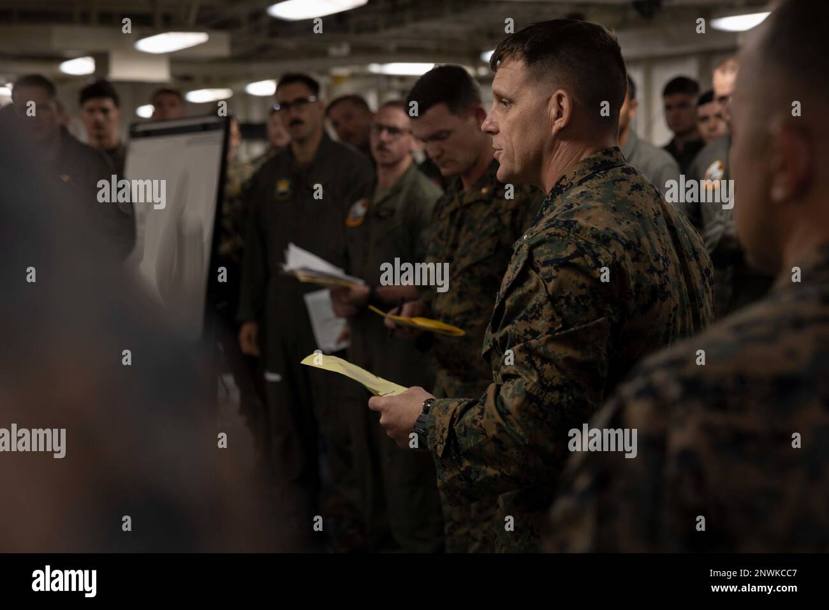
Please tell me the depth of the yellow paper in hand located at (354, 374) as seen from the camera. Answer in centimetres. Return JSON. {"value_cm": 185.3}
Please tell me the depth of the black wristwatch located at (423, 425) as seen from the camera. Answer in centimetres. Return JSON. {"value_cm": 178.4}
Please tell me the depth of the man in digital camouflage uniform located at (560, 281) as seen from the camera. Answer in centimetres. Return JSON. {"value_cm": 166.4}
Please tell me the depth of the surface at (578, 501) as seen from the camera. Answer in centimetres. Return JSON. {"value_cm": 113.4}
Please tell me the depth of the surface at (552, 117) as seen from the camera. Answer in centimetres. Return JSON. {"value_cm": 184.1}
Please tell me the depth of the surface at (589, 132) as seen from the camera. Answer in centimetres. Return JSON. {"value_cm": 183.3}
